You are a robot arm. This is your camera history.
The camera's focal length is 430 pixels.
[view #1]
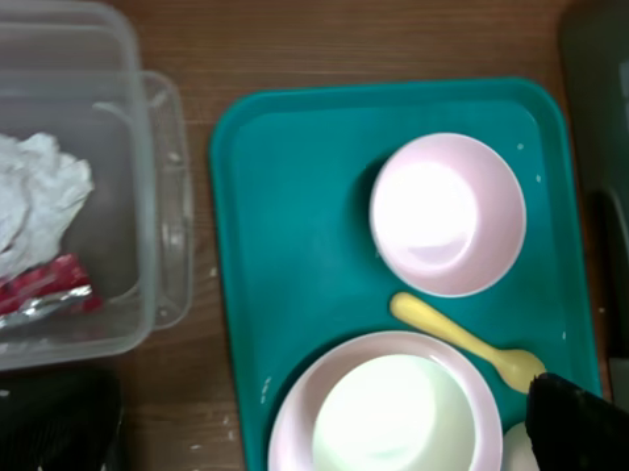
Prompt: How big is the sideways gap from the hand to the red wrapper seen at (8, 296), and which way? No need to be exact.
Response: left 20 cm

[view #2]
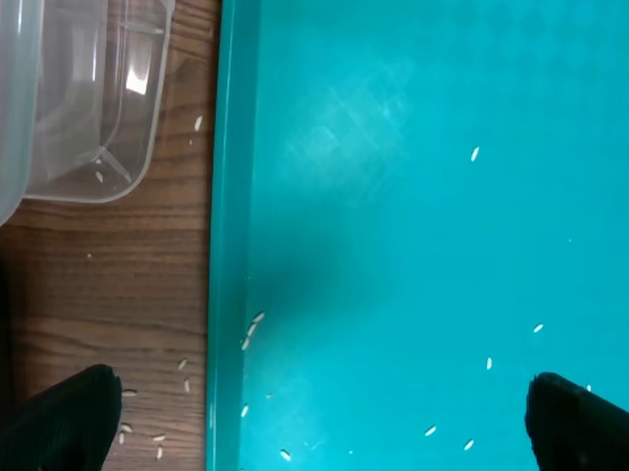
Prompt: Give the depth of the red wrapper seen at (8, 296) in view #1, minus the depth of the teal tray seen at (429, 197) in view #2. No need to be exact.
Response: 6 cm

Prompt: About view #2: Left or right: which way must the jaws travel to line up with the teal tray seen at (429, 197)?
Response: right

